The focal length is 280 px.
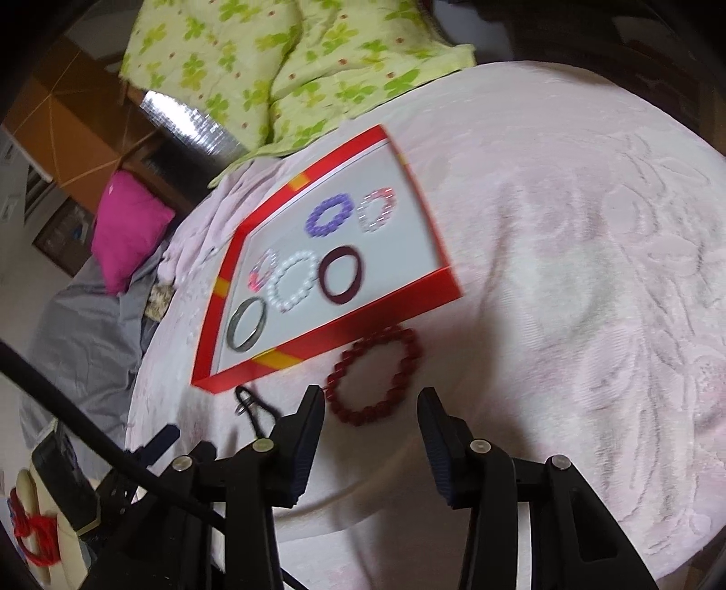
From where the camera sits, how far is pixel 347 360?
0.177 meters

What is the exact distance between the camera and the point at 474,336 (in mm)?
142

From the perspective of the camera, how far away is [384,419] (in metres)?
0.149

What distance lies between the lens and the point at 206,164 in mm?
852

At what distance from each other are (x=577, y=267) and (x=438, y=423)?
12.2cm

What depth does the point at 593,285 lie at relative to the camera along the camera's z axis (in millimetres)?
115

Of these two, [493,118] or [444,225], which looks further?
[493,118]

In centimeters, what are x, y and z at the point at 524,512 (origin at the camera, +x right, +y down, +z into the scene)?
(7.0, 8.6, 8.8)

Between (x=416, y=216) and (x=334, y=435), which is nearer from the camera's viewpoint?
(x=334, y=435)

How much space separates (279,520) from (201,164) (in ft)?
3.943

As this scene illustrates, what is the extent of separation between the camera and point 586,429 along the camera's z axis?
0.090m

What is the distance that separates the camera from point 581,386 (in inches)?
3.90

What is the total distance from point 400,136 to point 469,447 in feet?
1.191

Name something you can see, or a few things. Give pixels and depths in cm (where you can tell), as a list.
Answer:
- red bead bracelet [374,375]
- red tray [363,325]: 17.1 cm

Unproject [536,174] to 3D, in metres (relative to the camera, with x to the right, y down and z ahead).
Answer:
(0.137, -0.119, 0.173)

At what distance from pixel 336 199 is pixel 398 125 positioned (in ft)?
0.622

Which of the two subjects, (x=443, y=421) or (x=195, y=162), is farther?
(x=195, y=162)

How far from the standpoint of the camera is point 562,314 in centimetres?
12.0
